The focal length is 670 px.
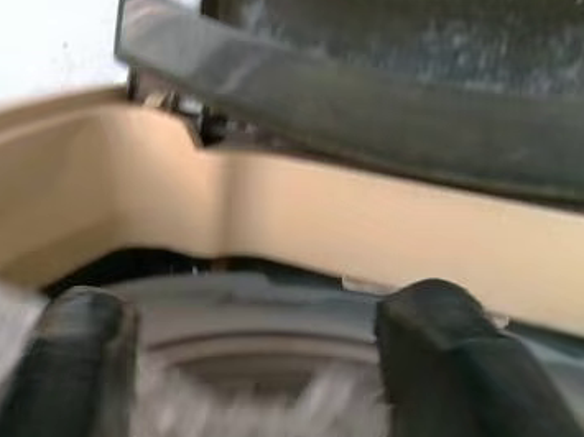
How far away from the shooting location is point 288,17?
0.401 metres

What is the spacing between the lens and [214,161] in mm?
425

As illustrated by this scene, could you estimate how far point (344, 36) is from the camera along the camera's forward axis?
396 millimetres

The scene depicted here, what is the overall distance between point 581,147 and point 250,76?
18.7cm

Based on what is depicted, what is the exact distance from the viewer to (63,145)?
0.377m

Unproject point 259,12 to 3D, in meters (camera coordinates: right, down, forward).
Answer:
(-0.021, -0.122, 0.404)

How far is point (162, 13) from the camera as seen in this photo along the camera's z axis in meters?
0.420

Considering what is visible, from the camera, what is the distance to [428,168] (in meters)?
0.396

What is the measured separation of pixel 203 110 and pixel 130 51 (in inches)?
2.38

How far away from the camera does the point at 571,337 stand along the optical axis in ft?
1.330

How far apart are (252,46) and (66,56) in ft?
1.023

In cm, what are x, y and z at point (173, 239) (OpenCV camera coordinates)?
(-8.1, 1.4, 44.3)

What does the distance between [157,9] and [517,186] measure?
0.240 m

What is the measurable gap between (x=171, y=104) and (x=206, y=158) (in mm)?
41

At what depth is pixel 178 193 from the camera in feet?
1.424

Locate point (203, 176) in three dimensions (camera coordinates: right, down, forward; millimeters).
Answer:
(-58, -27, 429)

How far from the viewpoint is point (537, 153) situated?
38.1 cm

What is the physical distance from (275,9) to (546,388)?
360 millimetres
